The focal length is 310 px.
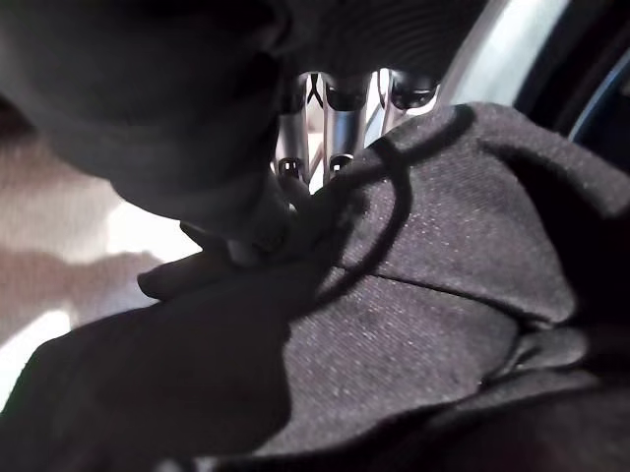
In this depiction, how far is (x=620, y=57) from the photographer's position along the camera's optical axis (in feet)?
0.487

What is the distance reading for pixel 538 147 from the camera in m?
0.064

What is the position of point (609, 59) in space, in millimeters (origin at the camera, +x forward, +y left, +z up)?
(151, -154, 95)

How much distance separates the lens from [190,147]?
6.2cm

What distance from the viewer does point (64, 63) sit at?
0.145 feet

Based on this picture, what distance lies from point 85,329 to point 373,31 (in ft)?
0.341

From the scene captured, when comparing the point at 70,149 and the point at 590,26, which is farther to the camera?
the point at 590,26

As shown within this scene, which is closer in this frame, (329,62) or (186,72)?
(186,72)

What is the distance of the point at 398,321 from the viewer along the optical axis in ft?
0.204

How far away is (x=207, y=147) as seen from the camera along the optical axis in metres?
0.063

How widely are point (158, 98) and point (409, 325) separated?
0.061m

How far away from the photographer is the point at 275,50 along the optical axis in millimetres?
60

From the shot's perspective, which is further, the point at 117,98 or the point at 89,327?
the point at 89,327

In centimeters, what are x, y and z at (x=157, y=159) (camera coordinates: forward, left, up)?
(6.2, 2.8, 1.8)

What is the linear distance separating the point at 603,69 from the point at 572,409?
0.609 feet

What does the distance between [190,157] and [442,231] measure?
0.054m

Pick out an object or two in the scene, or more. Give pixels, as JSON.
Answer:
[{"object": "dark garment", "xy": [412, 296]}]

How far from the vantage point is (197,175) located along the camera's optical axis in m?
0.068
